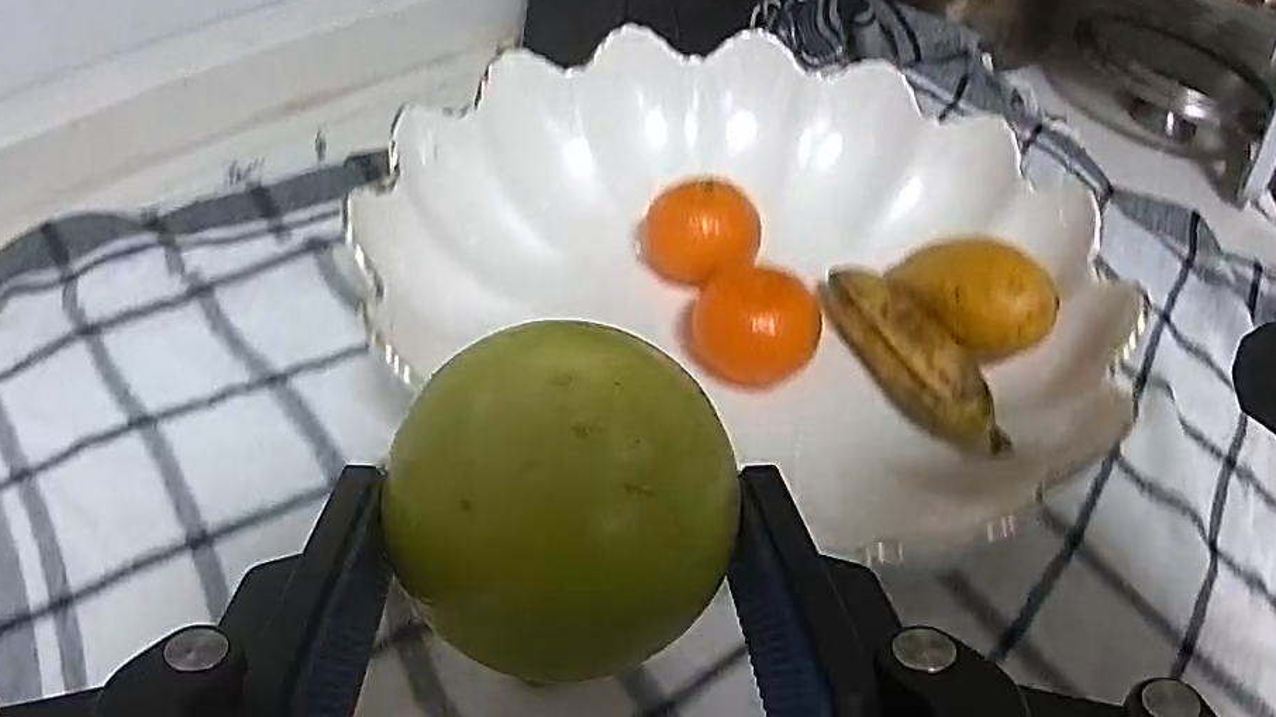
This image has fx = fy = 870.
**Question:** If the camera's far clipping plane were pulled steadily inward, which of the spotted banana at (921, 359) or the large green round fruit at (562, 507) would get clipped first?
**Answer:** the spotted banana

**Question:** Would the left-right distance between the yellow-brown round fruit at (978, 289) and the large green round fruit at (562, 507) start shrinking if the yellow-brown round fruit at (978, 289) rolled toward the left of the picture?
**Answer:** yes

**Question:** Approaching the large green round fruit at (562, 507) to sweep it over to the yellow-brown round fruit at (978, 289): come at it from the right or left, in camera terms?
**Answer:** left

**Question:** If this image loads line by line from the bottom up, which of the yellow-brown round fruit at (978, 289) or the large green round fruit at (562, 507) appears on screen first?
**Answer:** the large green round fruit

